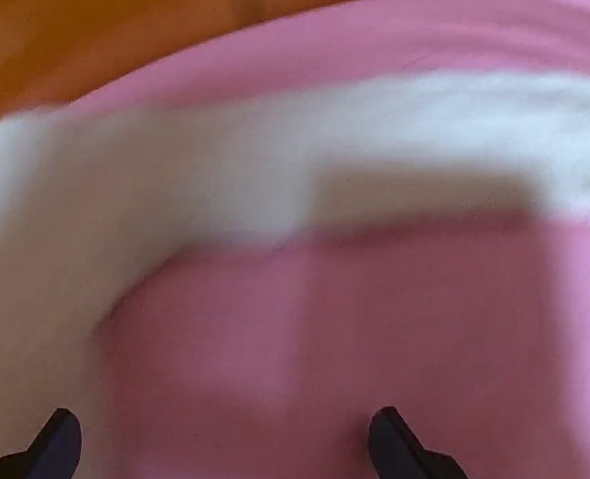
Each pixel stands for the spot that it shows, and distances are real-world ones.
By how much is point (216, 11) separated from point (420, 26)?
18.1 cm

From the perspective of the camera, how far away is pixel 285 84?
0.26 m

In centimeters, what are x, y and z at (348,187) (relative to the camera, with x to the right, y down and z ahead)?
(2.6, -2.4, 19.7)

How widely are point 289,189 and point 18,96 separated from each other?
331mm

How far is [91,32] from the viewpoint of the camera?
0.32 m

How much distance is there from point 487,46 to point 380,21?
87 mm

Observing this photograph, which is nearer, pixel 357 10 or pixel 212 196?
pixel 212 196

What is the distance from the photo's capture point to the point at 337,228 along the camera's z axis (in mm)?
186

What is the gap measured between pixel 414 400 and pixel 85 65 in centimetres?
39.3

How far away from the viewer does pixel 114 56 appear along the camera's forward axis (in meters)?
0.35

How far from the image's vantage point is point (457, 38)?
27.8 centimetres

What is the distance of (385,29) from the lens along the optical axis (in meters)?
0.29

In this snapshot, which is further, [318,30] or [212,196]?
[318,30]

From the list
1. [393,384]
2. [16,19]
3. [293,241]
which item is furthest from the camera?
[16,19]

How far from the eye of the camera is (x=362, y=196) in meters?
0.19

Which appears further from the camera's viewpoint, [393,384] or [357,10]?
[357,10]

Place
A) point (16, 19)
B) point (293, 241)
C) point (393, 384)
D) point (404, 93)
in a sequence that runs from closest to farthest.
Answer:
point (393, 384)
point (293, 241)
point (404, 93)
point (16, 19)

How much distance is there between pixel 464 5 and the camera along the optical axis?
1.049ft

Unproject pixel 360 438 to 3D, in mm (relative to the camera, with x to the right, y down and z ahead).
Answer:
(25, 67, 132)

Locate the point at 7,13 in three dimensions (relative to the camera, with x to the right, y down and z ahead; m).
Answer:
(-0.240, -0.220, 0.274)

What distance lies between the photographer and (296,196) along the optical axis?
198 millimetres

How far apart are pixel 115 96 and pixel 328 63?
0.17m

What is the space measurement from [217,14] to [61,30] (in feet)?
0.47
